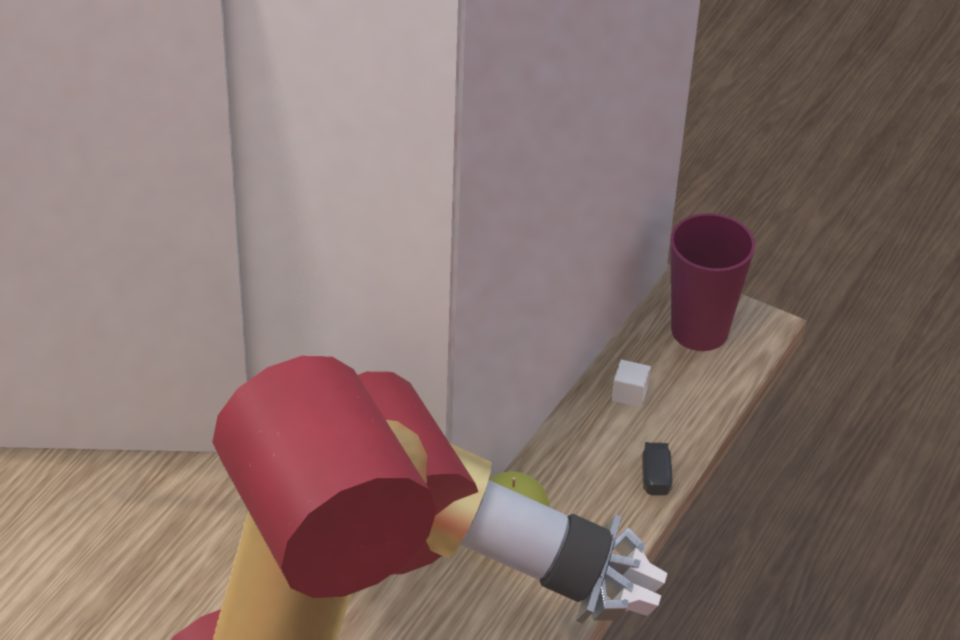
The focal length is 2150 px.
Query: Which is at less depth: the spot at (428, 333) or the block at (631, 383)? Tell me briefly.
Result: The spot at (428, 333) sits closer.
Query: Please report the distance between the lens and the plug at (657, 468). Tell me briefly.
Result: Depth: 1.87 m.
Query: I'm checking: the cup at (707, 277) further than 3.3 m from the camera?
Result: no
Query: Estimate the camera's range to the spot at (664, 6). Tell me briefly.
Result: The depth is 1.78 m.
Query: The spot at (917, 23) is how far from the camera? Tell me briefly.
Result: Its depth is about 3.91 m.
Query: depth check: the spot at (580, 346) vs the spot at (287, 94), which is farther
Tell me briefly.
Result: The spot at (580, 346) is further.
